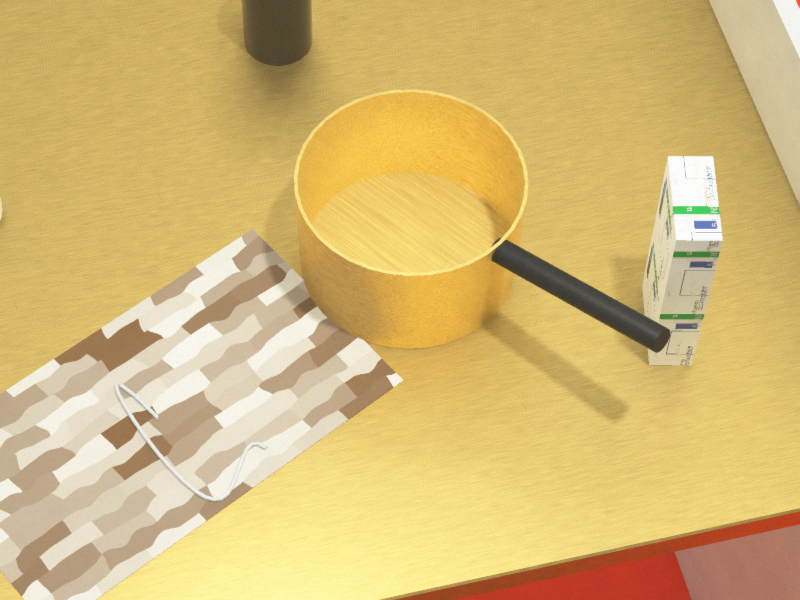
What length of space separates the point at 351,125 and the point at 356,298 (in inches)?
6.68

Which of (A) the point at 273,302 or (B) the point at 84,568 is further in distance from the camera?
(A) the point at 273,302

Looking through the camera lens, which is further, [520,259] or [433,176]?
[433,176]

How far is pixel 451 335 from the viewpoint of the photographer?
1824 millimetres

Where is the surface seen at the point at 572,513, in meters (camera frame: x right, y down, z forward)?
(0.143, 0.177, 1.740)

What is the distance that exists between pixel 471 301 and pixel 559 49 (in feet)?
1.148

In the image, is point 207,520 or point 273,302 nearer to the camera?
point 207,520

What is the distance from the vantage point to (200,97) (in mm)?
1984

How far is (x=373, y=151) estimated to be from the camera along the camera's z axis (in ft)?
6.230

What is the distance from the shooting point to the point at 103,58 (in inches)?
79.10

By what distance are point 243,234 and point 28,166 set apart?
215mm

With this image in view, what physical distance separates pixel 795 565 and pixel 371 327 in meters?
0.594

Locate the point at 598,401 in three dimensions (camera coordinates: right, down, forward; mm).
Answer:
(171, 87, 1802)

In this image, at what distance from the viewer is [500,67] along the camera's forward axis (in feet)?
6.601

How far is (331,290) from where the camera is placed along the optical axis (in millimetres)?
1799

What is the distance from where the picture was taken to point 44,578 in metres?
1.696

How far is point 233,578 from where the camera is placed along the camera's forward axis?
1.701 metres

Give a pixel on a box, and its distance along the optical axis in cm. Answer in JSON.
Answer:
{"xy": [682, 256], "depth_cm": 168.9}
